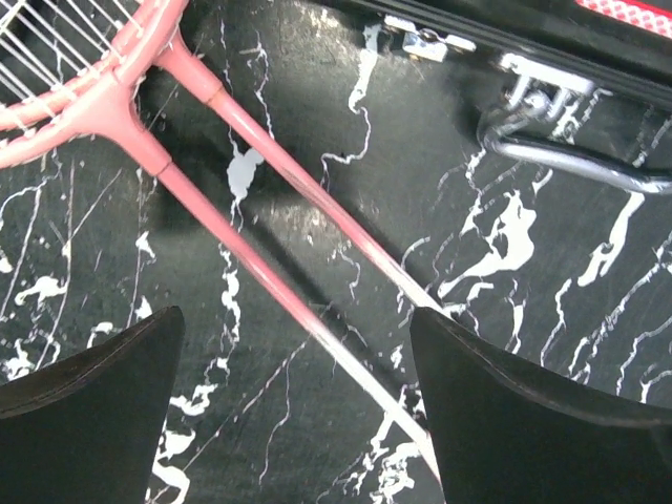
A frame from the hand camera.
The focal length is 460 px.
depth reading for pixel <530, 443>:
7.5 centimeters.
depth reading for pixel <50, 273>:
17.9 centimeters.
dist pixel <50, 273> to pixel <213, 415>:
10.7 centimeters.
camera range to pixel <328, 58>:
16.3 centimeters.
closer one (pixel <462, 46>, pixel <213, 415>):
Pixel <462, 46>.
